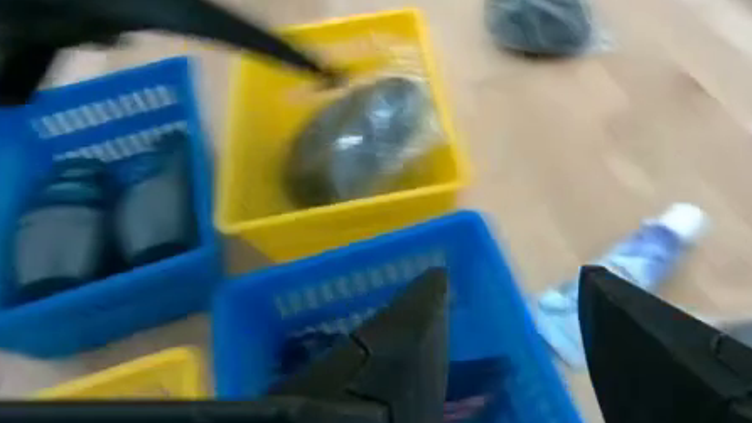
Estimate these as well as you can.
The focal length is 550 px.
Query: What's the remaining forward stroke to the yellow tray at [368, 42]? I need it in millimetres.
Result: About 258 mm
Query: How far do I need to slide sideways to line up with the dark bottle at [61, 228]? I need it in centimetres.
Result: Left: 19.9 cm
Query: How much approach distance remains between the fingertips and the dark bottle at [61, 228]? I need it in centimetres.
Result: About 13.8 cm
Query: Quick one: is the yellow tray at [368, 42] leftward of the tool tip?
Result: Yes
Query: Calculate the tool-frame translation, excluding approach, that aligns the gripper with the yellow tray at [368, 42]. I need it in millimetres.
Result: Left: 68 mm, then up: 25 mm
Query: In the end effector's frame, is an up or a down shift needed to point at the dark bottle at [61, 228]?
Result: Down
